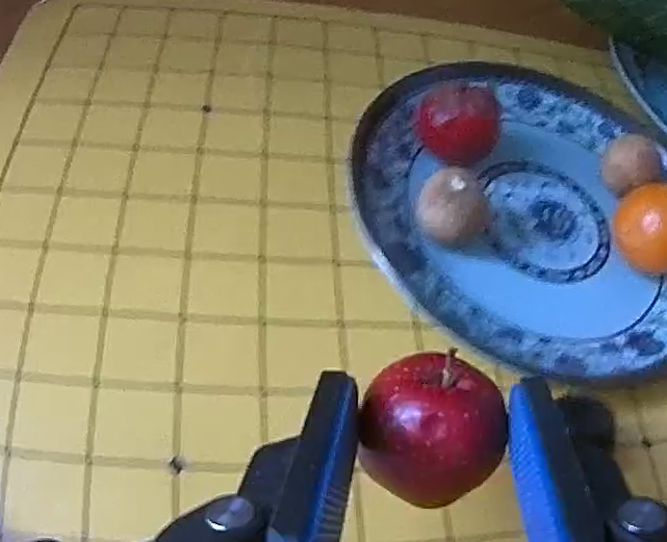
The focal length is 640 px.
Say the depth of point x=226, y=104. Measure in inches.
~9.3 in
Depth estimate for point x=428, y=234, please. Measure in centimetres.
~20.2 cm
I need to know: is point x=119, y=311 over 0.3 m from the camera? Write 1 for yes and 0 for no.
0
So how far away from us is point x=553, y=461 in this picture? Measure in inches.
~3.5 in
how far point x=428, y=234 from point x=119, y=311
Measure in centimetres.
~9.9 cm
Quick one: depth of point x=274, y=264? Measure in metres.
~0.199 m
